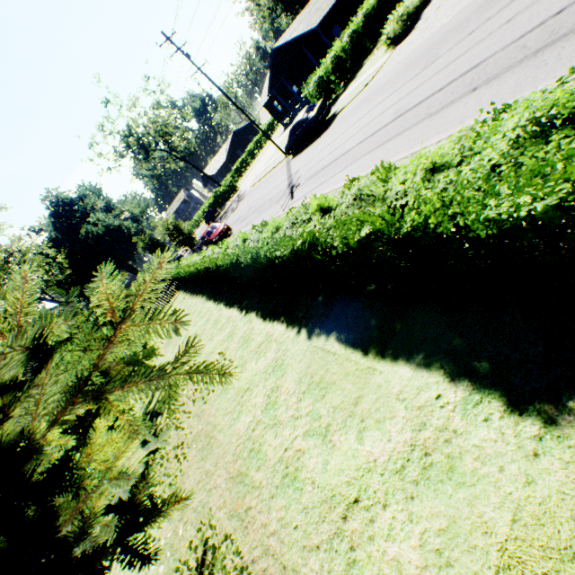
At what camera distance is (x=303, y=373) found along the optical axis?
572cm

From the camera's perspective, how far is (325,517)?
3660 millimetres

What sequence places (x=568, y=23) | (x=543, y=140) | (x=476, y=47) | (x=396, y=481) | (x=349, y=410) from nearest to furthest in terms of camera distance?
(x=543, y=140) < (x=396, y=481) < (x=349, y=410) < (x=568, y=23) < (x=476, y=47)

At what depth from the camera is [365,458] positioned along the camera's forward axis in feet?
12.2

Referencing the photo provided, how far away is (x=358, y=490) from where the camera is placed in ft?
11.6

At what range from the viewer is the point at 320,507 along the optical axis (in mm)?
3795

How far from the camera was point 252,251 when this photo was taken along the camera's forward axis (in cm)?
713

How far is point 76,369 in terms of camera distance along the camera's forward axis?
2.44 meters

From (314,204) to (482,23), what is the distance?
939 centimetres

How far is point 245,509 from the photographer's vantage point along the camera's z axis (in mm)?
4793

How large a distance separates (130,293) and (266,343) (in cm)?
529

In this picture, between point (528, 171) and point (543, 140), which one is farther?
point (543, 140)

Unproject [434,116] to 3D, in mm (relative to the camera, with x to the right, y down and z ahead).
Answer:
(3996, -4656, 7820)

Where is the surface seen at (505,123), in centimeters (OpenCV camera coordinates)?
(195, -147, 257)

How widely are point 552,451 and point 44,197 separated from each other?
78988 mm

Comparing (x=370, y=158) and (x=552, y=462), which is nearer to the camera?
(x=552, y=462)

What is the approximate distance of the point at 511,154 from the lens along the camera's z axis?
239 cm

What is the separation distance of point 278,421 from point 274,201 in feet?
48.6

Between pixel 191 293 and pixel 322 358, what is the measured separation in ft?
60.6

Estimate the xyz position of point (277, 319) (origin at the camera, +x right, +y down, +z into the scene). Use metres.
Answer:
(-0.29, 0.89, 8.03)

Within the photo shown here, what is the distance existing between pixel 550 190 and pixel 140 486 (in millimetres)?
3949

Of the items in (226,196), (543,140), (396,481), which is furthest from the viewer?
(226,196)

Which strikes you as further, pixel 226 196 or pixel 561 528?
pixel 226 196
